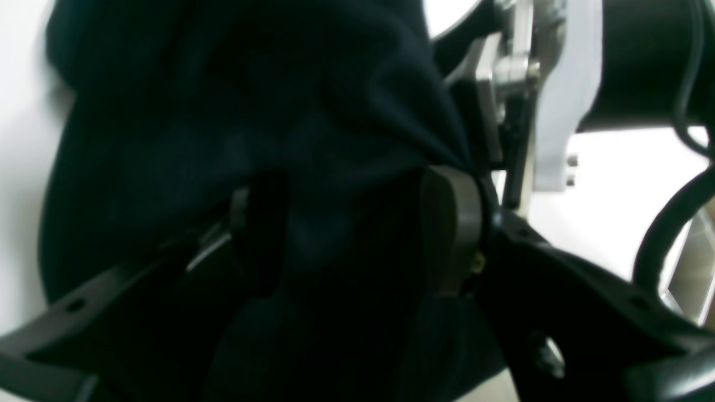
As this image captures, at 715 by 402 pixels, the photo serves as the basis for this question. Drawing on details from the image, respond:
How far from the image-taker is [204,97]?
0.147 m

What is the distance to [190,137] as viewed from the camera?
0.147 metres

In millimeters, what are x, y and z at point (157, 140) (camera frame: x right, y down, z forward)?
(-99, -31, 145)

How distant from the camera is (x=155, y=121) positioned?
146mm

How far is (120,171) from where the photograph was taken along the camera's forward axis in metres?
0.143

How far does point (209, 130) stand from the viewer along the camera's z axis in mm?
149

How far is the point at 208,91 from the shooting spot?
0.147 meters

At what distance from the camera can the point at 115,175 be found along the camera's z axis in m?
0.142

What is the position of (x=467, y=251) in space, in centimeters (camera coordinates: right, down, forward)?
(2.8, 1.3, 8.1)

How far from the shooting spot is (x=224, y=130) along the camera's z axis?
0.150 m

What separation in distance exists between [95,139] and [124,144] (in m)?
0.013

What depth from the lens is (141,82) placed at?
0.471ft

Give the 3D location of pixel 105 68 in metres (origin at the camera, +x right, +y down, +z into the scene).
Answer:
(-0.123, -0.065, 0.142)
